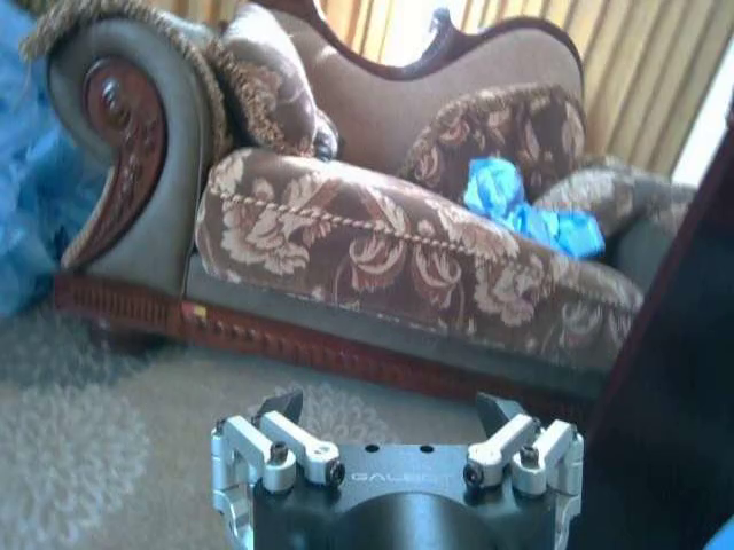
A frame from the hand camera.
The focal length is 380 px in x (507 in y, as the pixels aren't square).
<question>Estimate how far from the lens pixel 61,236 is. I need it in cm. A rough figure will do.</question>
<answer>approximately 103 centimetres</answer>
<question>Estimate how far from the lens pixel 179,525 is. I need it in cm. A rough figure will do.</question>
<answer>approximately 67 centimetres</answer>
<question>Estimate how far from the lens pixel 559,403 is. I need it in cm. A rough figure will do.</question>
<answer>approximately 117 centimetres</answer>
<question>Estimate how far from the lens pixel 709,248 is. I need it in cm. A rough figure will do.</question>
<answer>approximately 62 centimetres</answer>
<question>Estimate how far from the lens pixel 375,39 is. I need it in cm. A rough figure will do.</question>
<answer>approximately 208 centimetres</answer>
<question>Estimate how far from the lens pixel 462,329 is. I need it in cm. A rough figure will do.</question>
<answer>approximately 95 centimetres</answer>
